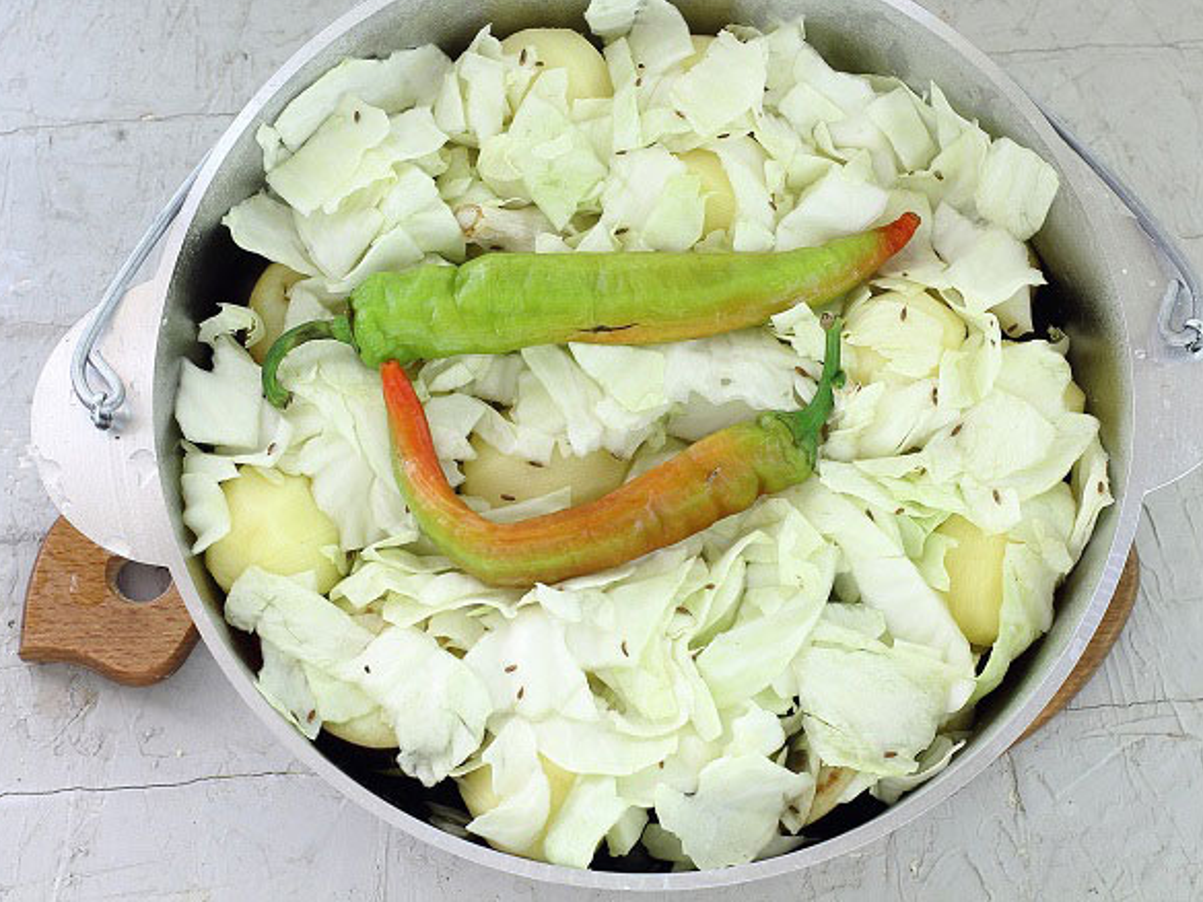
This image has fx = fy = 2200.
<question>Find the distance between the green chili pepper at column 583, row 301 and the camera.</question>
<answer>59.6cm</answer>
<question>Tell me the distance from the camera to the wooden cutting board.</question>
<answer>69.1cm</answer>
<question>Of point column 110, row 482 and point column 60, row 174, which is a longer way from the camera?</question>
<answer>Point column 60, row 174</answer>
